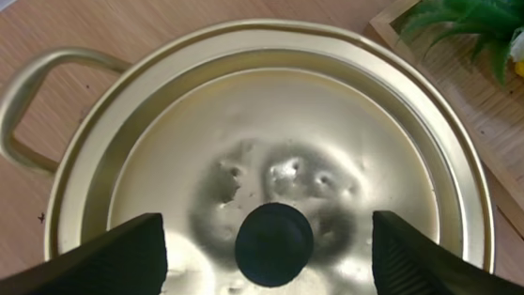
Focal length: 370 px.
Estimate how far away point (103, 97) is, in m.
0.14
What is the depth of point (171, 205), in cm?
14.0
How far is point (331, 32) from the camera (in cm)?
14.5
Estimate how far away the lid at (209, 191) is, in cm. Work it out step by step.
Real span ≈ 16.6 cm
Opposite edges: (53, 191), (486, 191)
Span in the image = 486 - 53 = 433 px
Distance = focal length × real span / span in the image = 370 × 16.6 / 433 = 14.2 cm
